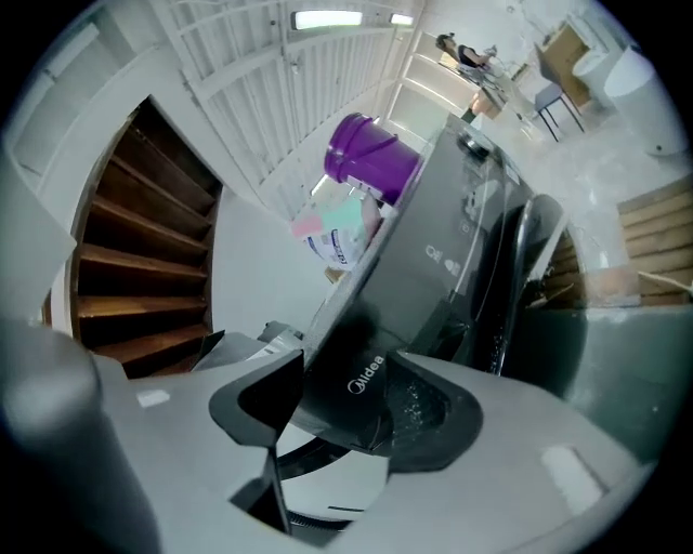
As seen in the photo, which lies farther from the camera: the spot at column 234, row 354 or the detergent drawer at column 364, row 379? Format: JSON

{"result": "spot at column 234, row 354"}

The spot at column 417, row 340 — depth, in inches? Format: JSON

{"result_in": 5.6}

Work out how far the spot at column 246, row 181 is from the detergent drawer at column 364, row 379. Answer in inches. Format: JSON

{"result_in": 86.4}

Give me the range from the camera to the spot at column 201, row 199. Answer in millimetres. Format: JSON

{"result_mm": 1200}

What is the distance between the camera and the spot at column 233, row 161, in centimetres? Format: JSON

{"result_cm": 124.9}

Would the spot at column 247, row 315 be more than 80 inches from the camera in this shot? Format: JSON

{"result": false}

